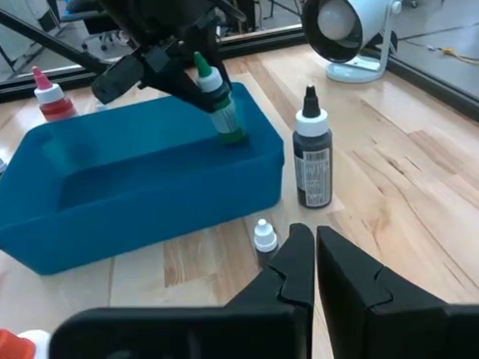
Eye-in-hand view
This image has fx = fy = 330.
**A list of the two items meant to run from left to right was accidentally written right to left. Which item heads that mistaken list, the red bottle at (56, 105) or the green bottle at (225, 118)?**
The green bottle

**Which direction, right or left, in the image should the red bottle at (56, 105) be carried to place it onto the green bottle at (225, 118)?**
Right

